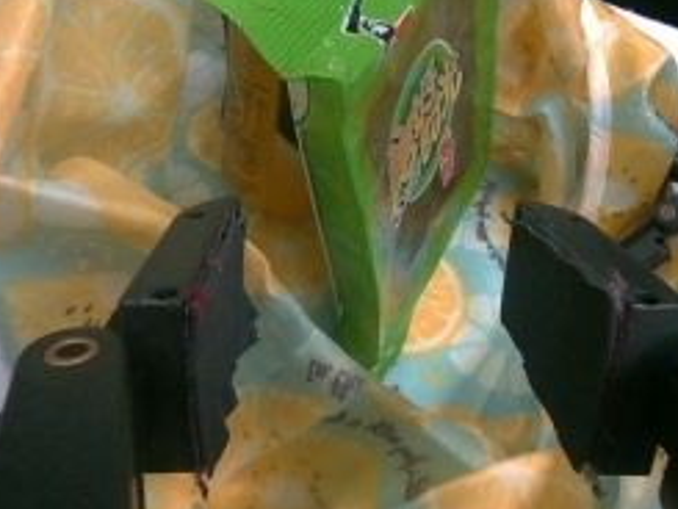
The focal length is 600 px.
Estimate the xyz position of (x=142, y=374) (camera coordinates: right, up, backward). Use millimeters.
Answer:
(-23, -14, -71)

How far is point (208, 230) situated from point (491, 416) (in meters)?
0.156

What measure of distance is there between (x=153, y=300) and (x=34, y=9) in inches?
2.27

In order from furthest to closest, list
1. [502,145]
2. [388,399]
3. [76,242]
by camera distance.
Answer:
[502,145] > [388,399] > [76,242]

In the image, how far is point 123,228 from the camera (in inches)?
3.34

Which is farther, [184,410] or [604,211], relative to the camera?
[604,211]

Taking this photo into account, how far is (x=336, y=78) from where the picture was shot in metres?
0.117

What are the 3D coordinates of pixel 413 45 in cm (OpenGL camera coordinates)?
(1.9, 5.3, -15.1)

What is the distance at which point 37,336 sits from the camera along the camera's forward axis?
9.5 centimetres

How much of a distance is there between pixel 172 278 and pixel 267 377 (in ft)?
0.122

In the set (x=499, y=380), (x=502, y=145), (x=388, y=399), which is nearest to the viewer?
(x=388, y=399)

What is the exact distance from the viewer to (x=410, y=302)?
22.0 cm

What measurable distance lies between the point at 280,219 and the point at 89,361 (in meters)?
0.186

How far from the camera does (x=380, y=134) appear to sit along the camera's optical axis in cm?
15.4

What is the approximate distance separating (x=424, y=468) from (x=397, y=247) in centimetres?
7.8

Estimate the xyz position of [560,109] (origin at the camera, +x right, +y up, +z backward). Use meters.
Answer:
(0.085, 0.056, -0.230)

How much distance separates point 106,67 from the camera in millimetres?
111

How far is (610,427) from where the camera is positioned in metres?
0.079

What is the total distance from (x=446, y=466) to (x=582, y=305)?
65mm

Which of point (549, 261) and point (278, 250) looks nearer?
point (549, 261)

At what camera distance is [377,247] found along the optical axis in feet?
0.544

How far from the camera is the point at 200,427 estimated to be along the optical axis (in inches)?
2.92

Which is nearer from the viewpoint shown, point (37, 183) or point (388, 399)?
point (37, 183)
